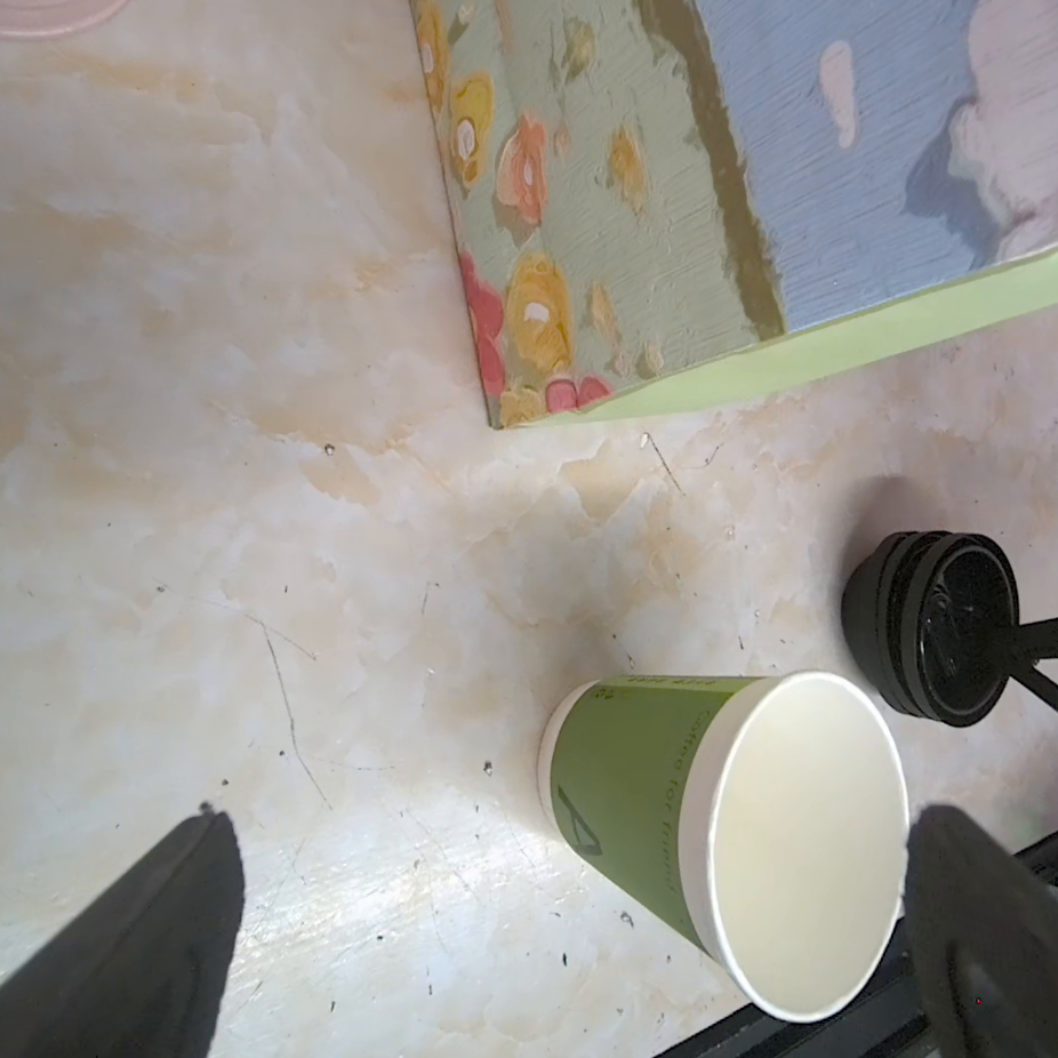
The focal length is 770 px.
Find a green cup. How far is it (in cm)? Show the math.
Location: (726, 790)
Edges: (653, 913), (849, 681)
Apparent span = √((849 - 653)² + (913 - 681)²) = 304 px
Actual span ≈ 8.8 cm
Distance = focal length · actual span / apparent span = 770 · 8.8 / 304 = 22.3 cm
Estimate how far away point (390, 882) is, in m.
0.262
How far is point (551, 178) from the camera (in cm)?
24.9
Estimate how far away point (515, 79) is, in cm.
25.7
